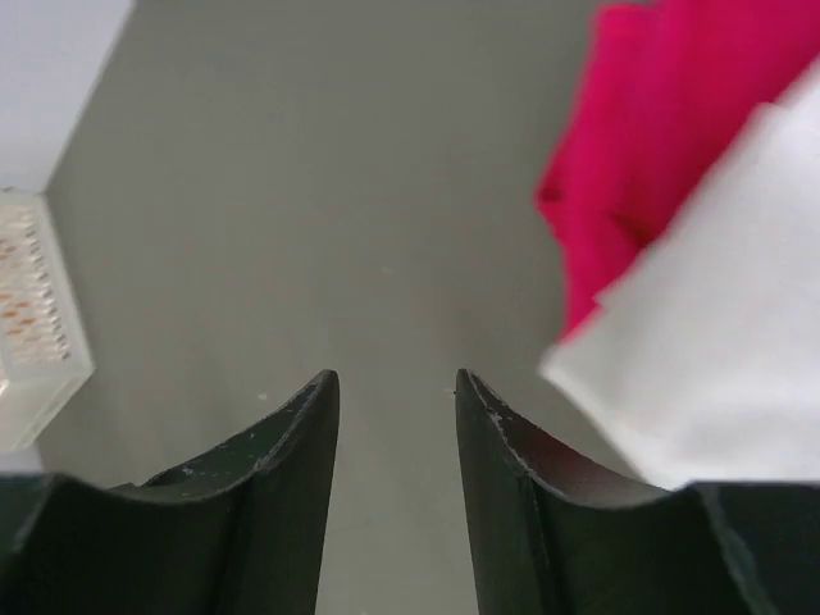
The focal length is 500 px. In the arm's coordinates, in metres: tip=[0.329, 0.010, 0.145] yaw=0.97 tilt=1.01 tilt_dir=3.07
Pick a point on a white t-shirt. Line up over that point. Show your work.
White t-shirt: at (718, 322)
Going straight down, the gripper lands at: (560, 341)
Error right in the image ≈ 0.074 m
Error up in the image ≈ 0.016 m
Image right, in the arm's axes = (cos(yaw), sin(yaw)) = (cos(0.97), sin(0.97)) = (0.565, 0.825)
Image up, in the arm's axes = (-sin(yaw), cos(yaw)) = (-0.825, 0.565)
Move = error right · image right + error up · image up = 0.074 · (0.565, 0.825) + 0.016 · (-0.825, 0.565) = (0.029, 0.070) m
Target = tip + move = (0.329, 0.010) + (0.029, 0.070) = (0.358, 0.080) m
Distance to move = √(0.029² + 0.070²) = 0.076 m
Lined up to begin with (within 0.02 m)? 0.076 ≥ 0.02, so no
